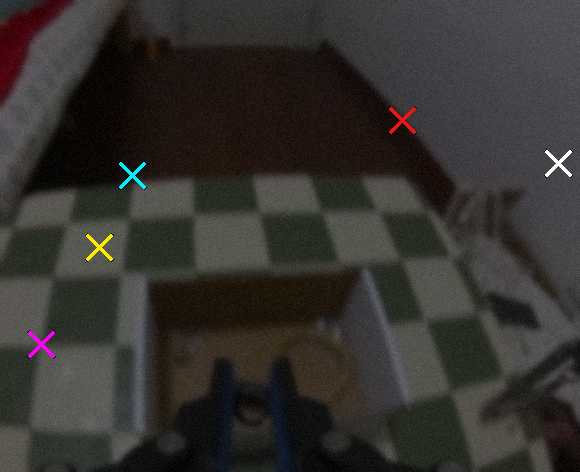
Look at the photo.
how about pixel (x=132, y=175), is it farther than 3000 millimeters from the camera no
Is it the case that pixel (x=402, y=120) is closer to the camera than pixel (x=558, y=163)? no
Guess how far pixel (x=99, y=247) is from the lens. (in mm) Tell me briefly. The distance between the lens and pixel (x=99, y=247) is 368 millimeters.
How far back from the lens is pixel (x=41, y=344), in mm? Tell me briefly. Pixel (x=41, y=344) has a depth from the camera of 280 millimeters.
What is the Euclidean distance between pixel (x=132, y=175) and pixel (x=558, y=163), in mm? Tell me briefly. The direct distance between pixel (x=132, y=175) and pixel (x=558, y=163) works out to 1259 millimeters.
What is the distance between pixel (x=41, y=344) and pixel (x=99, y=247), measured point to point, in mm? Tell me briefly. Pixel (x=99, y=247) lies at a distance from pixel (x=41, y=344) of about 126 millimeters.
